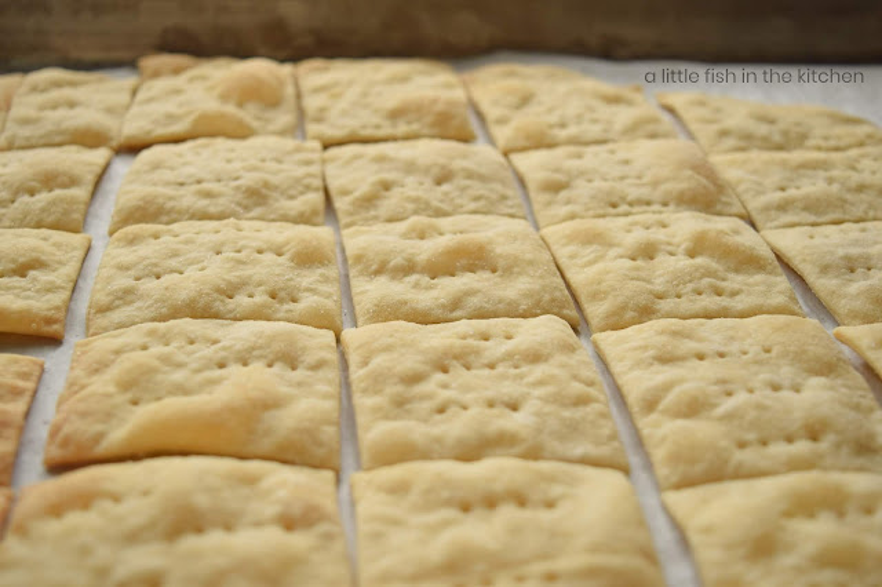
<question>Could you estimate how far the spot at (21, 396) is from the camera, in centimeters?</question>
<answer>about 21.3 centimeters</answer>
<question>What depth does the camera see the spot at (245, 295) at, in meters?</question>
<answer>about 0.234 meters</answer>
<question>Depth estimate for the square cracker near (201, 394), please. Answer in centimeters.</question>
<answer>about 21.1 centimeters</answer>
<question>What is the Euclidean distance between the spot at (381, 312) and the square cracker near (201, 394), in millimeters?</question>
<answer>about 40 millimeters</answer>
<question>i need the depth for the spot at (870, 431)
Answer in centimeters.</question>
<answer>about 21.2 centimeters</answer>
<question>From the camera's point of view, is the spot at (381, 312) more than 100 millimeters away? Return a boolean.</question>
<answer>true</answer>
